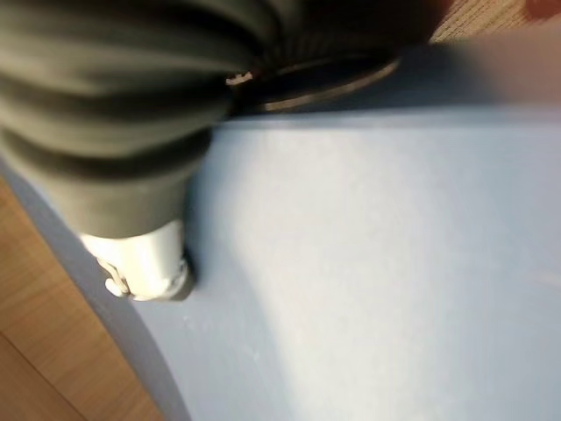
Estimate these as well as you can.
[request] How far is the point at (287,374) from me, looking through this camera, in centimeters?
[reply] 11.6 centimeters
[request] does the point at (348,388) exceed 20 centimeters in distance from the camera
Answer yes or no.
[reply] no
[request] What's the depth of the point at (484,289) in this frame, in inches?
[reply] 2.2 inches
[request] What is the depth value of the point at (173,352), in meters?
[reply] 0.193 meters
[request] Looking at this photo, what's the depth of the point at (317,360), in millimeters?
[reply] 99 millimeters
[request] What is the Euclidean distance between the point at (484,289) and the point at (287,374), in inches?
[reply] 3.4 inches
